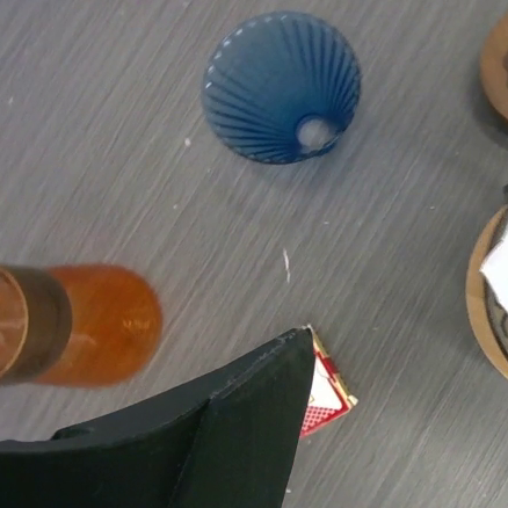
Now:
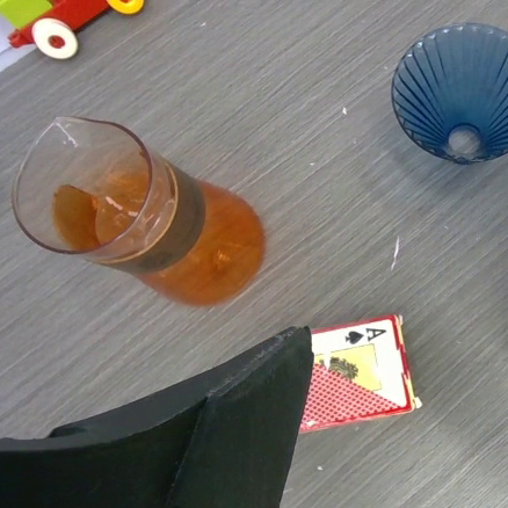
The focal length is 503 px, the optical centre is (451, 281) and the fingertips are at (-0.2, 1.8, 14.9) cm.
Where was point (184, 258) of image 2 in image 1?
[71, 347]
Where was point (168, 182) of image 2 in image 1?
[6, 285]
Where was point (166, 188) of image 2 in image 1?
[6, 292]
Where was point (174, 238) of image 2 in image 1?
[42, 337]
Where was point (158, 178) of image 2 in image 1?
out of view
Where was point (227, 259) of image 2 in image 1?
[136, 324]
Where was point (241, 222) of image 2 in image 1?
[127, 288]
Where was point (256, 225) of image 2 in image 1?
[144, 286]
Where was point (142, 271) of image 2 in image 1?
[30, 378]
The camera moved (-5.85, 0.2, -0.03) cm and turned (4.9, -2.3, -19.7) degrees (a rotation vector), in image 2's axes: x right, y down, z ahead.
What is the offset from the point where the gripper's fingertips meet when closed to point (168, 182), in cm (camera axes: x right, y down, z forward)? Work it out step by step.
Match in image 1: (6, 285)
Lens distortion: small
Without the rotation = (6, 285) rotated by (-4.9, 2.3, 19.7) degrees = (60, 185)
Parallax in x = 60 - 168 = -108 px
Pixels from centre = 60 - 451 = -391 px
Depth = (focal length × move right - pixels from centre × move ahead) / parallax = (503 × (-5.85) - (-391) × (-0.03)) / (-108) = (-2942.55 - 11.73) / (-108) = -2954.28 / (-108) = 27.4 cm
Right of the camera ≈ -15.6 cm
Down from the camera ≈ -5.5 cm
Offset = (right, down, depth) - fingertips = (-15.6, -5.5, 27.4) - (-0.2, 1.8, 14.9) = (-15.4, -7.3, 12.5) cm
Between the fingers? no
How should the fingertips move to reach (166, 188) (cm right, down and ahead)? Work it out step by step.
Match in image 1: (6, 292)
Lens distortion: small
Without the rotation = (6, 292) rotated by (-4.9, 2.3, 19.7) degrees = (57, 192)
Parallax in x = 57 - 166 = -109 px
Pixels from centre = 57 - 451 = -394 px
Depth = (focal length × move right - pixels from centre × move ahead) / parallax = (503 × (-5.85) - (-394) × (-0.03)) / (-109) = (-2942.55 - 11.82) / (-109) = -2954.37 / (-109) = 27.1 cm
Right of the camera ≈ -15.5 cm
Down from the camera ≈ -5.1 cm
Offset = (right, down, depth) - fingertips = (-15.5, -5.1, 27.1) - (-0.2, 1.8, 14.9) = (-15.3, -6.9, 12.2) cm
Between the fingers? no
